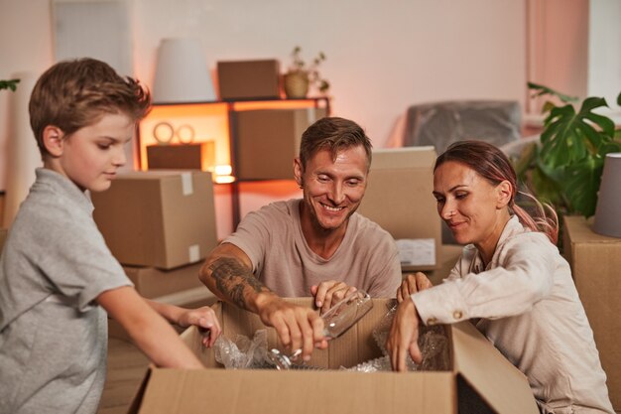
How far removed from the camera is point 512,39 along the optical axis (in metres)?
5.03

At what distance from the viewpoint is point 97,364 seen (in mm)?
1265

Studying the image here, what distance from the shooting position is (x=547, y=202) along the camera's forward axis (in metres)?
2.12

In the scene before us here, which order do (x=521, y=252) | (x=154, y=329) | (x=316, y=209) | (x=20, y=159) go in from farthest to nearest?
(x=20, y=159) → (x=316, y=209) → (x=521, y=252) → (x=154, y=329)

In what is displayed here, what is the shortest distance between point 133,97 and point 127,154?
3.99 meters

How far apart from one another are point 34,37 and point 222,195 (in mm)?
1554

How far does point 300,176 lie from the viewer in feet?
6.70

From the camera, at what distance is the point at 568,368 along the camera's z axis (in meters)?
1.45

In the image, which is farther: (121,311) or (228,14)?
(228,14)

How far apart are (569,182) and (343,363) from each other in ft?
5.36

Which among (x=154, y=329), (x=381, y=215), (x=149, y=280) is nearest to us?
(x=154, y=329)

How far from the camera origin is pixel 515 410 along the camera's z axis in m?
1.07

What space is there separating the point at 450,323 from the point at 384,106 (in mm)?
3993

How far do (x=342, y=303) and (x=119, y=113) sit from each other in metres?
0.53

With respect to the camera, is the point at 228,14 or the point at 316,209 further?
the point at 228,14

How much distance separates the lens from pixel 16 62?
5.17 metres

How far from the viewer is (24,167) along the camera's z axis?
15.6 feet

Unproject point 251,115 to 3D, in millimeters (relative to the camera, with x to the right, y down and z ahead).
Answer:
(-344, -532, 4746)

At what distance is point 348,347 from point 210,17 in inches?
158

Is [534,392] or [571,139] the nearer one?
[534,392]

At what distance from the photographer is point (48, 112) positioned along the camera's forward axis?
119 centimetres

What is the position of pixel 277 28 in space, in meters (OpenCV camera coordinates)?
(-0.21, -1.14, 5.18)

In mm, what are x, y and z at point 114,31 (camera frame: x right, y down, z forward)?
(-1230, -1102, 5109)
